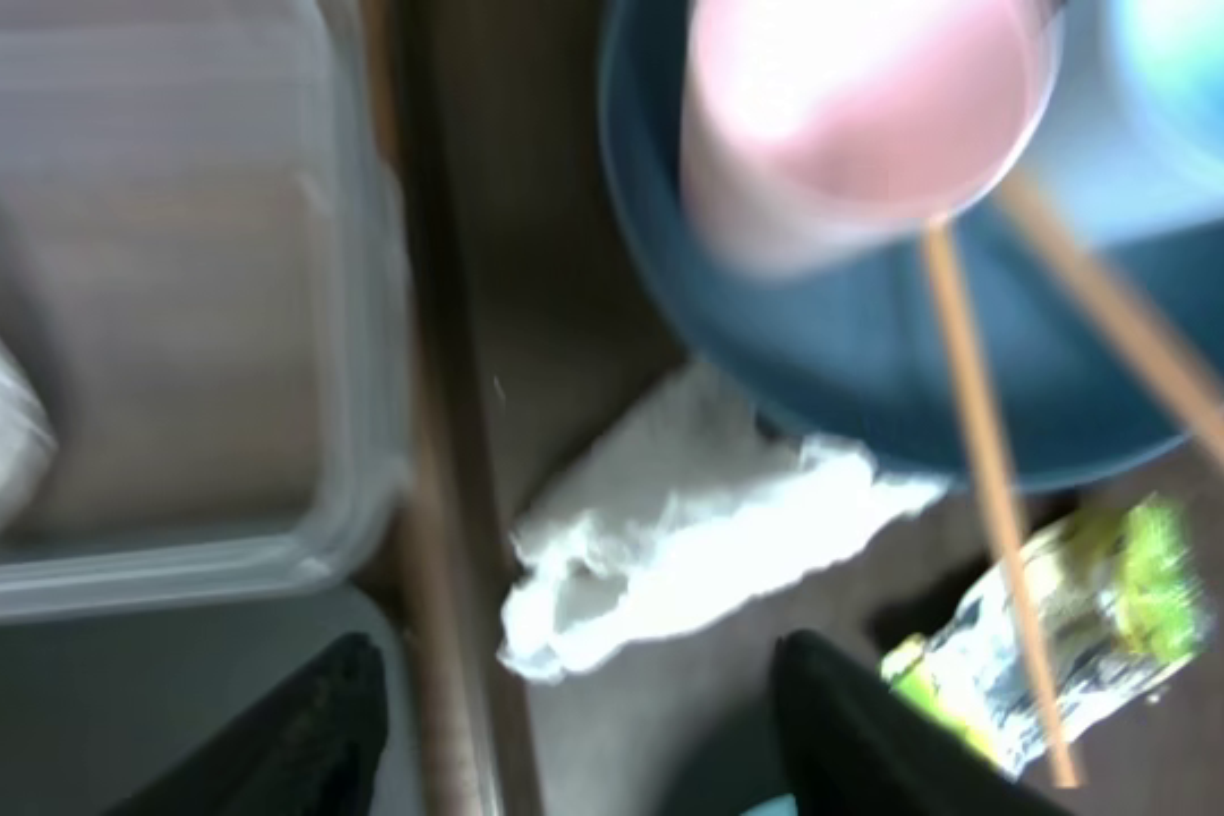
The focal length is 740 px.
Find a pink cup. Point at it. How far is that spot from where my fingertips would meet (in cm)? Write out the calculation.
Where the fingertips would meet: pixel (564, 670), depth ≈ 9.5 cm
Pink cup: pixel (867, 100), depth ≈ 16.6 cm
Forward = object depth − fingertip depth = 16.6 − 9.5 = 7.1 cm
Right of the fingertips ≈ 6.8 cm
Down from the fingertips ≈ -10.4 cm
Distance = √(forward² + right² + down²) = √(7.1² + 6.8² + (-10.4)²) = 14.3 cm
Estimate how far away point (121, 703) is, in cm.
22.3
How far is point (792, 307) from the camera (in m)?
0.232
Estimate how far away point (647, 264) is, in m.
0.186
